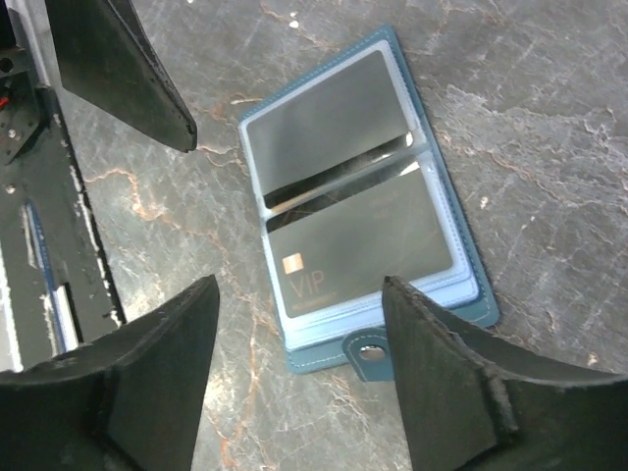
* **point column 463, row 399 depth value:** 0.076 meters
* **point column 523, row 337 distance from viewpoint:** 0.170 meters
* **point column 145, row 378 depth from viewpoint:** 0.081 meters
* **distance camera to point column 99, row 341:** 0.088 meters
